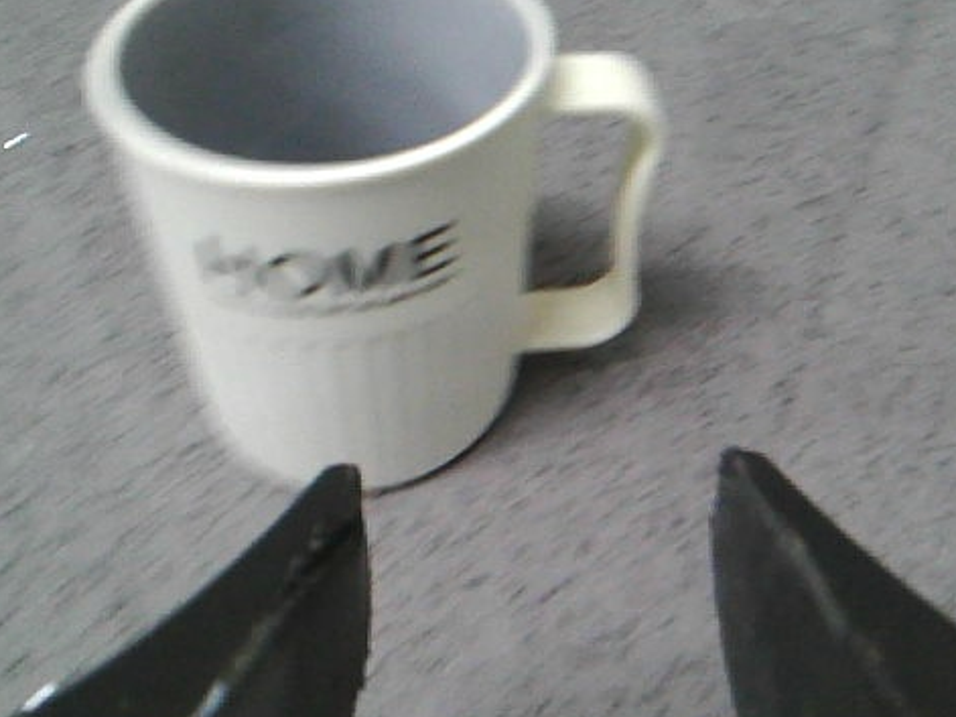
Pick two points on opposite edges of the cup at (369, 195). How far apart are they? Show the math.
Actual size ≈ 10.3 cm
Edges: (160, 276), (650, 87)
Size in pixels = √((650 − 160)² + (276 − 87)²) = 525 px
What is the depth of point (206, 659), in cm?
7.3
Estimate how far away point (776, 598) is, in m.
0.09
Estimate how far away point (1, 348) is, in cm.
25.5
